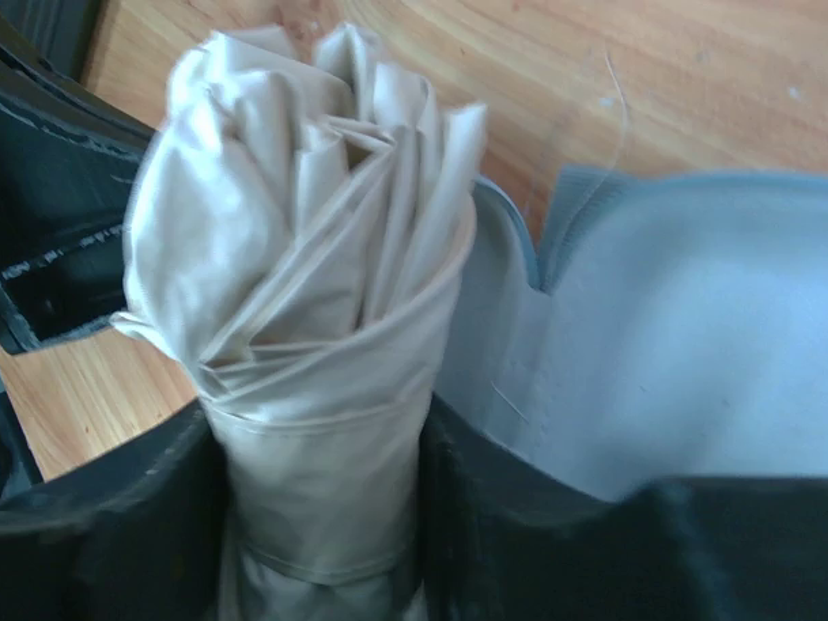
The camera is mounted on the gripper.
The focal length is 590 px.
How long is a straight line from the fingertips to the umbrella?
(1) 72 millimetres
(2) 154 millimetres
(3) 49 millimetres
(4) 106 millimetres

1

